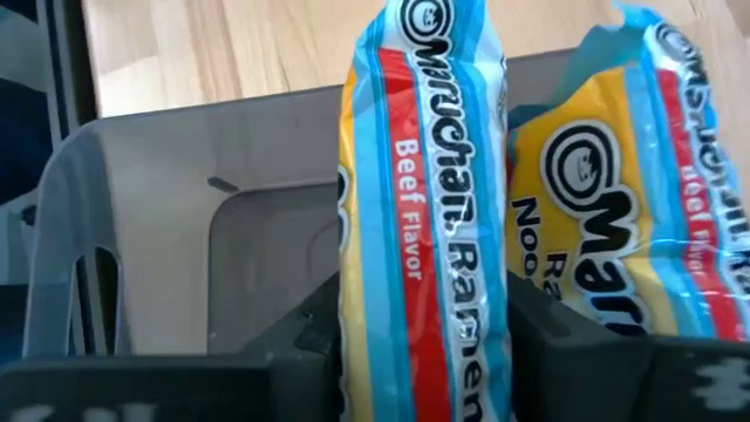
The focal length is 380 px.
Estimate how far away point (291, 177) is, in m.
0.181
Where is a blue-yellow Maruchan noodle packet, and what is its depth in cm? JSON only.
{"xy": [425, 341], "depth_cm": 6.0}
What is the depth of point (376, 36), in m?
0.074
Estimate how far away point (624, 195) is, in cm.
7.6
